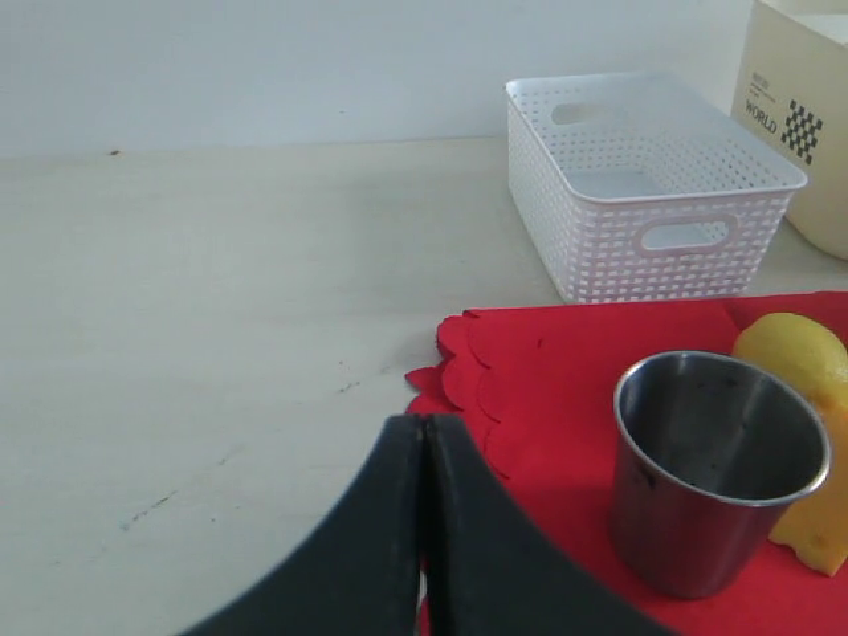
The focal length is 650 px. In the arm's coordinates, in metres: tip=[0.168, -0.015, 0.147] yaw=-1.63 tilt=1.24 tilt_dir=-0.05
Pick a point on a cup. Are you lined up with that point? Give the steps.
Cup: at (722, 444)
Going straight down, the gripper lands: below the image
Offset right in the image ≈ 0.128 m
Offset up in the image ≈ 0.109 m
Image right, in the arm's axes = (cos(yaw), sin(yaw)) = (cos(-1.63), sin(-1.63)) = (-0.059, -0.998)
Image up, in the arm's axes = (-sin(yaw), cos(yaw)) = (0.998, -0.059)
Move = offset right * image right + offset up * image up = 0.128 * (-0.059, -0.998) + 0.109 * (0.998, -0.059) = (0.101, -0.134) m
Target = tip + move = (0.168, -0.015) + (0.101, -0.134) = (0.269, -0.149) m
Distance to move = sqrt(0.101^2 + (-0.134)^2) = 0.168 m
Lined up (within 0.02 m)? 0.168 >= 0.02, so no
